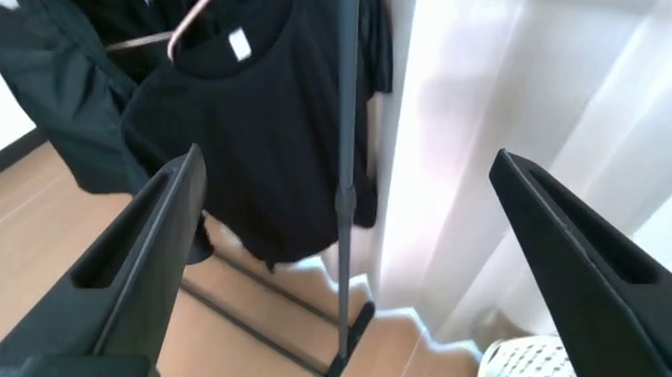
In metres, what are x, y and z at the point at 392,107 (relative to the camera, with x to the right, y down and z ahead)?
(0.098, -0.143, 0.687)

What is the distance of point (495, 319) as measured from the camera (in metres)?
1.056

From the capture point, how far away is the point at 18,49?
20.87 inches

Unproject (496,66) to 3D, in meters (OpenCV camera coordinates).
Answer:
(0.242, -0.185, 0.595)

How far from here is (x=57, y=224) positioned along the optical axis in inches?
58.83

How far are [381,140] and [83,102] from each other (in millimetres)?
528

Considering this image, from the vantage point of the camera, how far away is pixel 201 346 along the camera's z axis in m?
1.241

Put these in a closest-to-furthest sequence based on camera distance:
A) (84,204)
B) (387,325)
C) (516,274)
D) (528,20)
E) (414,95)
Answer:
1. (528,20)
2. (414,95)
3. (516,274)
4. (387,325)
5. (84,204)

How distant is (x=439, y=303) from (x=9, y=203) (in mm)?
1725

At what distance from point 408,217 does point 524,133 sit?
1.112 ft

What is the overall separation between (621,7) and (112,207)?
1699 mm

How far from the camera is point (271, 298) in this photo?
1.348 meters

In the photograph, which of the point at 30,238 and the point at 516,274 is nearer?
the point at 516,274

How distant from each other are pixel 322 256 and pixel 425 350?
0.444 metres

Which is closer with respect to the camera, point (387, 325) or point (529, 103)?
point (529, 103)

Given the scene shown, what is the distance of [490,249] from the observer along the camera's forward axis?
0.781 meters

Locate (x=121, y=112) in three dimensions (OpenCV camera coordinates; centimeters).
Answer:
(-34.5, -12.3, 60.9)

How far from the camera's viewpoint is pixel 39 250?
1.418 metres

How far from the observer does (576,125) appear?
527mm

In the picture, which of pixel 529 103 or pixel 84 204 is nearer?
pixel 529 103

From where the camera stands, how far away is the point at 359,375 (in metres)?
1.188

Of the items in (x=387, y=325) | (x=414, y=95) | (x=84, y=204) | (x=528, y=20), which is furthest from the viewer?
(x=84, y=204)

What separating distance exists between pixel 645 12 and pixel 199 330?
132.7 cm
